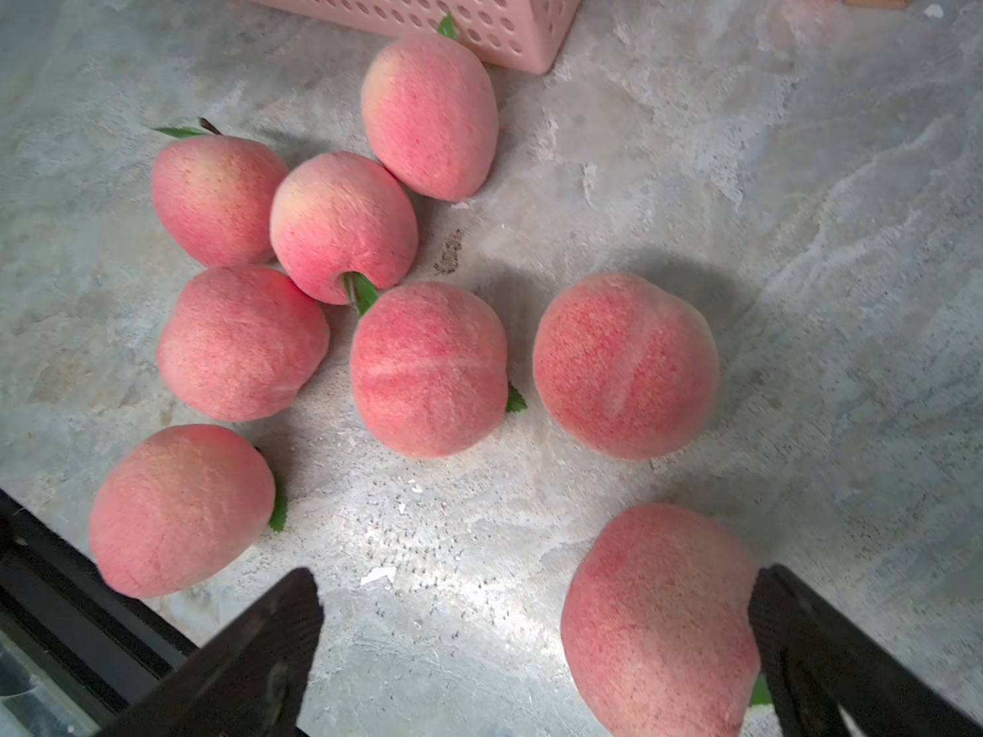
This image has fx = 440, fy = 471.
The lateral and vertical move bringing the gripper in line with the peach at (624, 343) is 0.036 m to the right and 0.013 m up.
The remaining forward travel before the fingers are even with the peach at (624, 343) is 0.084 m.
